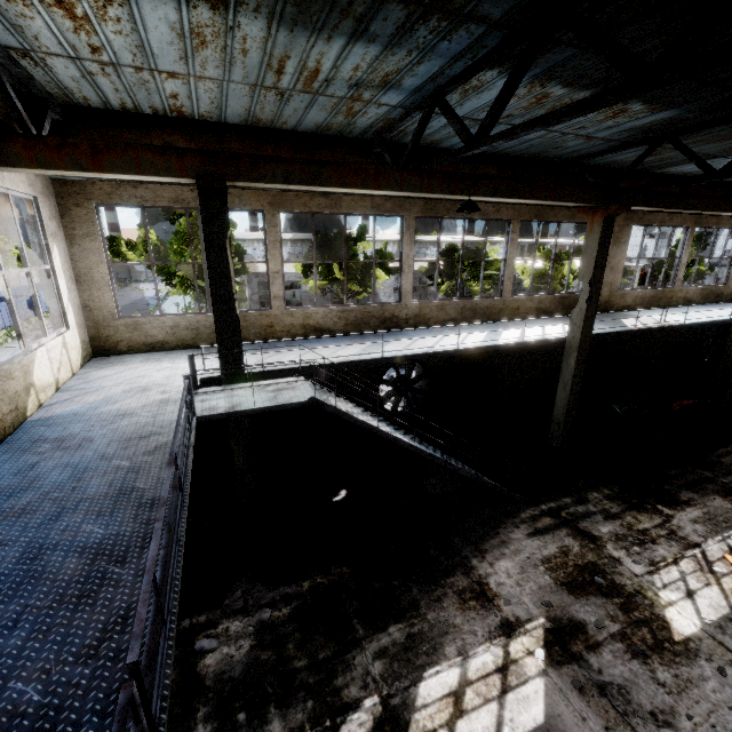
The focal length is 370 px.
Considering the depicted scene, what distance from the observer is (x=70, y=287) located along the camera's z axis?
820cm

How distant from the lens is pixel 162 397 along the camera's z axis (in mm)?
6754

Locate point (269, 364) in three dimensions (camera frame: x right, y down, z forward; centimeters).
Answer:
(-218, -4, 827)

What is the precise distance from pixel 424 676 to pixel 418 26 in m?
9.87

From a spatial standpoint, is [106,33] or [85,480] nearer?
[85,480]

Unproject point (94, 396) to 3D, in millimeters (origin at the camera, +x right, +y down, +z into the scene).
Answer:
(-5039, 562, 6789)

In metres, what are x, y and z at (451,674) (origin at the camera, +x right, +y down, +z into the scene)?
(1.41, 5.11, 6.07)

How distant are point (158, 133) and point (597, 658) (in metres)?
13.6

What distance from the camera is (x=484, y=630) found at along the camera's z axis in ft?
22.2

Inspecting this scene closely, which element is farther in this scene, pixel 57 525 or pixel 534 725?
pixel 534 725

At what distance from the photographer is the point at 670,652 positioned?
641 cm

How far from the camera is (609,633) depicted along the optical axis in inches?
265

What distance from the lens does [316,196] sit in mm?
9914

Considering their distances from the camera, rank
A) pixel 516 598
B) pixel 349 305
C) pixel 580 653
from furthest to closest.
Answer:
pixel 349 305
pixel 516 598
pixel 580 653

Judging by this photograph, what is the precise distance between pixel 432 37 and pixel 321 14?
164cm

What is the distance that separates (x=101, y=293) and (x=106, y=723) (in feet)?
29.7

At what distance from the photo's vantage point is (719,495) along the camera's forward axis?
34.3 feet

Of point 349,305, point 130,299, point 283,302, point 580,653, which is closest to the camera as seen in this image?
point 580,653

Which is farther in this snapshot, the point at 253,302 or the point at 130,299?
the point at 130,299

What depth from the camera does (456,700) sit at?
5715 mm

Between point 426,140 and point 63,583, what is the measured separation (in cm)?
1148

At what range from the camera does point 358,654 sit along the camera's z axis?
635 centimetres

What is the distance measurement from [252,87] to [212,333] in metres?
5.70
